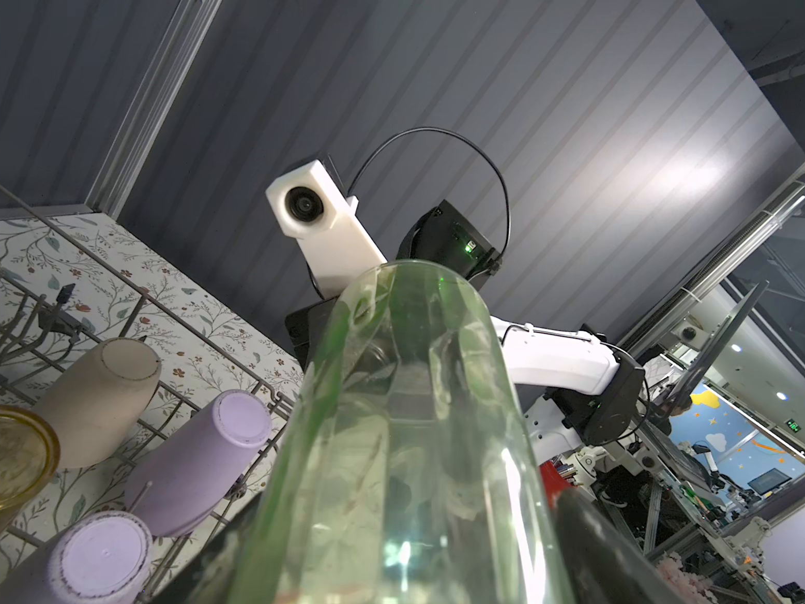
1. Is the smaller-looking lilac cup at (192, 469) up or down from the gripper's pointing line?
down
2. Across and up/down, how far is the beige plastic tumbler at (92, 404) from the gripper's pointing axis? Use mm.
left: 278mm, then down: 116mm
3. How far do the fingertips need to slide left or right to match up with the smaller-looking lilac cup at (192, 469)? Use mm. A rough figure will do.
left: 199mm
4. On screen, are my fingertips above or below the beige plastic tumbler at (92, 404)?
below
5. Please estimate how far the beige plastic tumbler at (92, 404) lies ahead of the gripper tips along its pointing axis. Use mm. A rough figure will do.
178mm
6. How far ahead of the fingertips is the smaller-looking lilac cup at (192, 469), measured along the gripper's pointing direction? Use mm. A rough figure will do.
163mm
